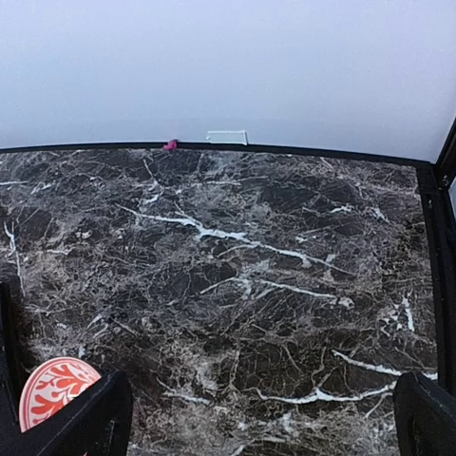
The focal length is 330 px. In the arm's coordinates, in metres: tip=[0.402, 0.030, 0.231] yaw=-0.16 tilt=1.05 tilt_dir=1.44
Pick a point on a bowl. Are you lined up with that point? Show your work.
Bowl: pixel (53, 389)
Where the gripper would land if lowered straight down: (273, 415)
Offset right in the image ≈ -0.212 m
Offset up in the image ≈ -0.001 m
Image right, in the arm's axes = (cos(yaw), sin(yaw)) = (cos(-0.16), sin(-0.16)) = (0.987, -0.159)
Image up, in the arm's axes = (-sin(yaw), cos(yaw)) = (0.159, 0.987)
Move = offset right · image right + offset up · image up = -0.212 · (0.987, -0.159) + (-0.001) · (0.159, 0.987) = (-0.209, 0.033) m
Target = tip + move = (0.402, 0.030) + (-0.209, 0.033) = (0.193, 0.063) m
Length of the move = √((-0.209)² + 0.033²) = 0.212 m
Lined up (within 0.02 m)? 0.212 ≥ 0.02, so no
